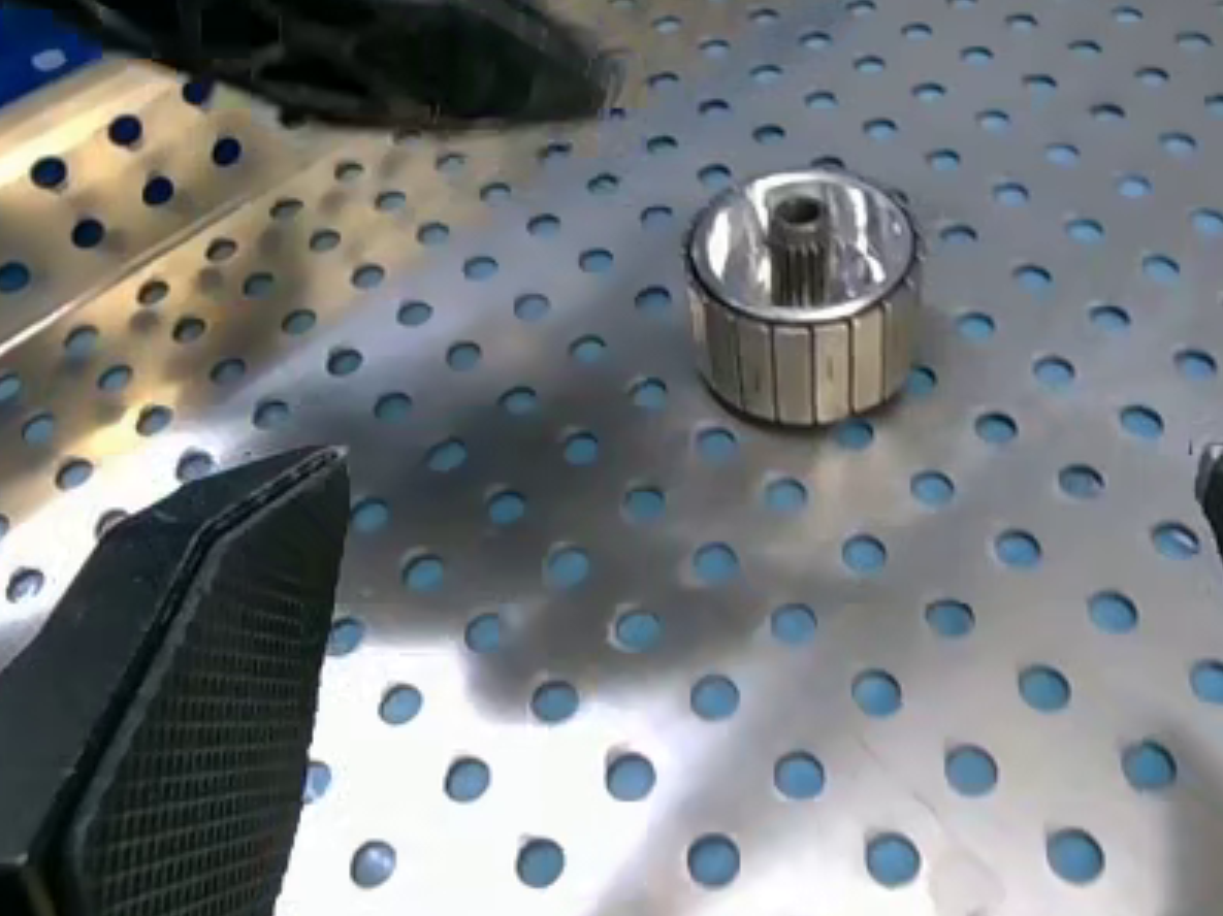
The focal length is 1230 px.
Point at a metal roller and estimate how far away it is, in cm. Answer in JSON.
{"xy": [803, 255], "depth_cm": 17.7}
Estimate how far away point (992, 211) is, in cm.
21.6
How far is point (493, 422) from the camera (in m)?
0.198
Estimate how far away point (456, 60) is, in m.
0.118
